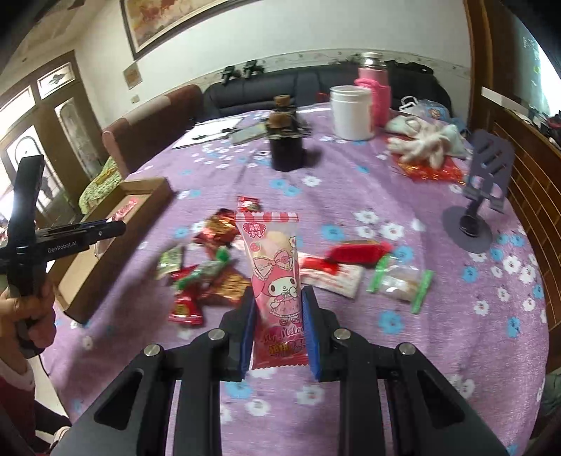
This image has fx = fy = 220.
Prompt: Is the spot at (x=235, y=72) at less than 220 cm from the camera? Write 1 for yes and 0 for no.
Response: 1

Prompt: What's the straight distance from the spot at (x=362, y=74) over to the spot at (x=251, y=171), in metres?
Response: Around 0.347 m.

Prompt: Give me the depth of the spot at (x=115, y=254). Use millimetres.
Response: Around 264 mm.

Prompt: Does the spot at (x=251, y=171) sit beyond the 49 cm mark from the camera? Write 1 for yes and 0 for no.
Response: 0

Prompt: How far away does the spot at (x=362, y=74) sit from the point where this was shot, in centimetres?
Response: Around 35.8 cm.

